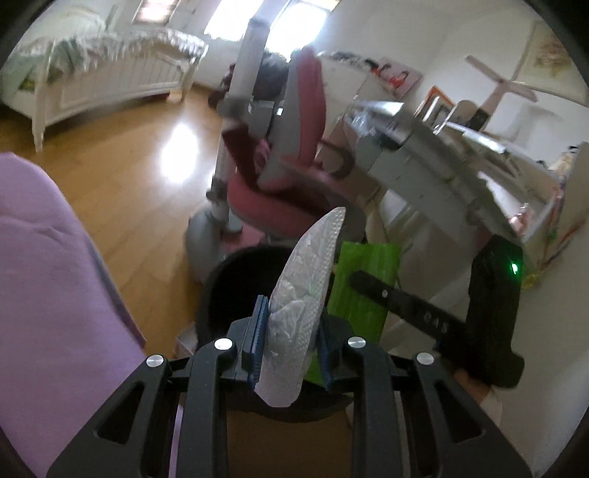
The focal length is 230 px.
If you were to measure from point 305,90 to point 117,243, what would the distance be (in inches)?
32.89

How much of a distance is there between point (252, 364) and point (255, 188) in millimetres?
515

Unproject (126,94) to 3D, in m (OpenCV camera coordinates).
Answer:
(-1.364, -1.266, 1.191)

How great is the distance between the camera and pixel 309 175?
0.397 metres

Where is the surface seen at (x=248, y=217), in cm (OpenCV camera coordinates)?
(-10.3, -7.1, 55.1)

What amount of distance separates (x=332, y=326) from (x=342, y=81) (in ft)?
7.278

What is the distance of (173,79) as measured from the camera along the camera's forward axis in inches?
63.47

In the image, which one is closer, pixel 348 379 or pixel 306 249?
pixel 348 379

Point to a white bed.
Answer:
[99,74]

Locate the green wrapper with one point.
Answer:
[355, 307]

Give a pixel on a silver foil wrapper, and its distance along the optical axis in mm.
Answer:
(305,293), 97 mm

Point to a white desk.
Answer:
[442, 155]

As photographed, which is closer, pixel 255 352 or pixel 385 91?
pixel 255 352

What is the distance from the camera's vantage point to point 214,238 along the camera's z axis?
30.17 inches

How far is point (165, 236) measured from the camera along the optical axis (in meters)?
0.852

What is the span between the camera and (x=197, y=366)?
64mm

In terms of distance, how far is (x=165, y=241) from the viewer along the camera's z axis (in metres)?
0.835

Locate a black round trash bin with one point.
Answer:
[236,290]

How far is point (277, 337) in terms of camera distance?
0.316ft

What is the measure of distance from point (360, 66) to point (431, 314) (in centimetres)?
220.5

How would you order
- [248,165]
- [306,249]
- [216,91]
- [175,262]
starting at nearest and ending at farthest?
[306,249], [248,165], [175,262], [216,91]

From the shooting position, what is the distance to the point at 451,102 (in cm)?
79.4
